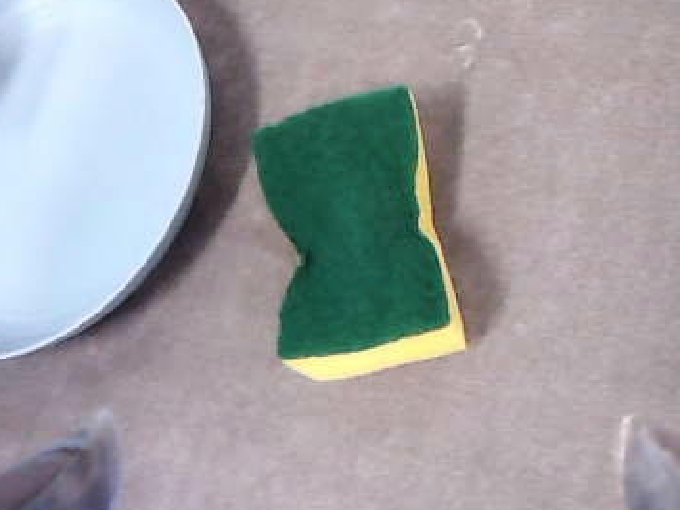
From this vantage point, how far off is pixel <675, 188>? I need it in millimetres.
About 312 mm
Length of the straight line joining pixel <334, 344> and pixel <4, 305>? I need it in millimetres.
About 183 mm
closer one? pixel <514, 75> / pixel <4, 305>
Pixel <514, 75>
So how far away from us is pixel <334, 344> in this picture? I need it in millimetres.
About 311 mm
